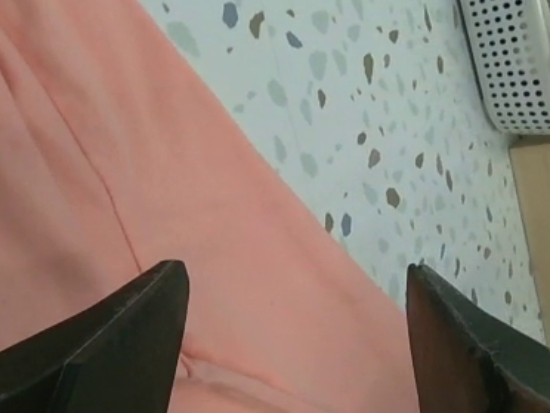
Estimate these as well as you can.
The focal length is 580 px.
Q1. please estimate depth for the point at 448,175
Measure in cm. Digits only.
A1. 52.9

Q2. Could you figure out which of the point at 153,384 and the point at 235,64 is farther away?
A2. point at 235,64

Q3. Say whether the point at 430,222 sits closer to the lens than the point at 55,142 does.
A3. no

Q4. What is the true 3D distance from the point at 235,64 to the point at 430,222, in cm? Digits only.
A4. 24.9

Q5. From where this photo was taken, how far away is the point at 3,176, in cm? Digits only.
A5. 21.9

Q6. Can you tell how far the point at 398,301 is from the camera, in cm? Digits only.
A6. 43.6

